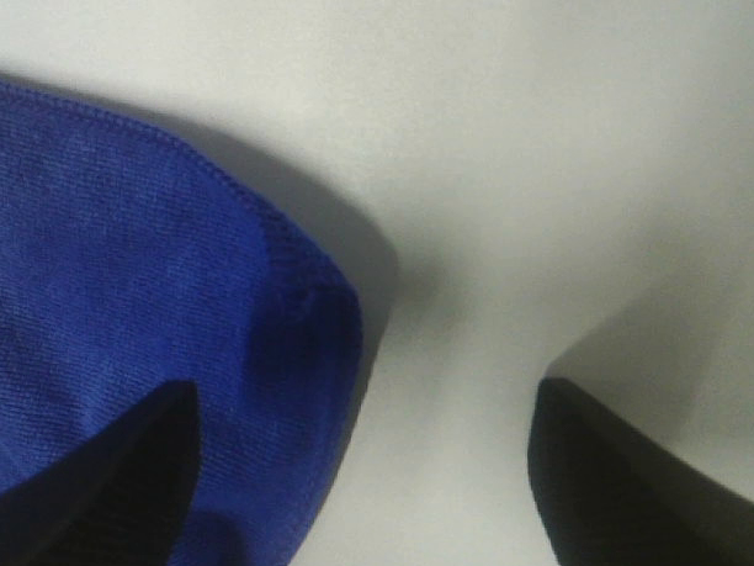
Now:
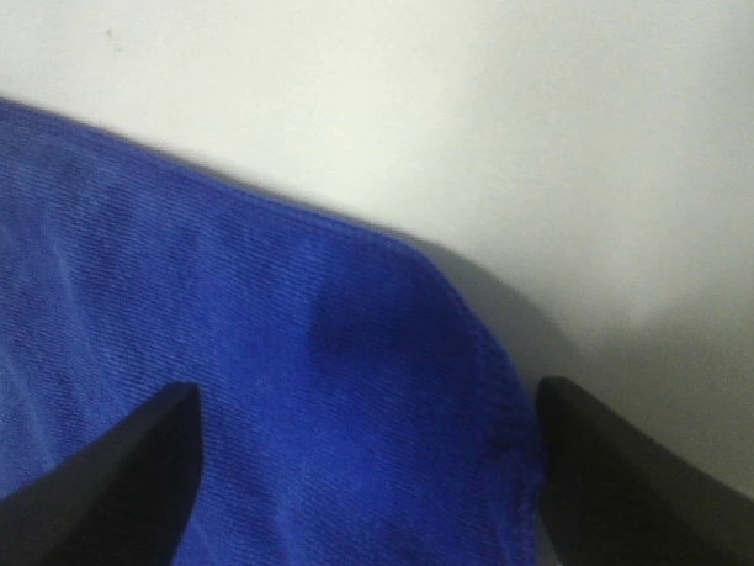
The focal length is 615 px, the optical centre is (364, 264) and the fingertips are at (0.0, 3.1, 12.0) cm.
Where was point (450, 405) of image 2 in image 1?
[239, 282]
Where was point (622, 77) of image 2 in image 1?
out of view
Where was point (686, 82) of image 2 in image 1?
out of view
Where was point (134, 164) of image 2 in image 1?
out of view
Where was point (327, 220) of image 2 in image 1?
[93, 106]
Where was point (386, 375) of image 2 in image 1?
[174, 261]
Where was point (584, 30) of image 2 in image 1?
out of view
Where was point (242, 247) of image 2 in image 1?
[9, 143]
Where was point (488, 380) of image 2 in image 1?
[272, 249]
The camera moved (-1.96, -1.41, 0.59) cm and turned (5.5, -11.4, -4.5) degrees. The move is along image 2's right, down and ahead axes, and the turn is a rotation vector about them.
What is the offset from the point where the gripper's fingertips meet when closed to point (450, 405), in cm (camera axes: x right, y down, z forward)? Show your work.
Same point in image 1: (239, 282)
Lens distortion: small
Without the rotation = (239, 282) rotated by (-5.5, 11.4, 4.5) degrees = (359, 336)
Parallax in x = 359 - 450 = -91 px
Pixels from centre = 359 - 364 = -5 px
Depth = (focal length * move right - pixels from centre * move ahead) / parallax = (615 * (-1.96) - (-5) * 0.59) / (-91) = (-1205.4 - (-2.95)) / (-91) = -1202.45 / (-91) = 13.2 cm
Right of the camera = (x - centre x) * depth / focal length = (450 - 364) * 13.2 / 615 = 1.8 cm
Down from the camera = (y - centre y) * depth / focal length = (405 - 264) * 13.2 / 615 = 3.0 cm
From the fingertips = (right, down, depth) - fingertips = (1.8, 3.0, 13.2) - (0.0, 3.1, 12.0) = (1.8, -0.1, 1.2) cm
Between the fingers? maybe
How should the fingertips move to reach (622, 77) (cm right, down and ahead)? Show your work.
Same point in image 1: out of view, so can't triangulate
Depth ~ 11.0 cm
Right of the camera = (x - centre x) * depth / focal length = (622 - 364) * 11.0 / 615 = 4.6 cm
Down from the camera = (y - centre y) * depth / focal length = (77 - 264) * 11.0 / 615 = -3.3 cm
From the fingertips = (right, down, depth) - fingertips = (4.6, -3.3, 11.0) - (0.0, 3.1, 12.0) = (4.6, -6.4, -1.0) cm
Between the fingers? no
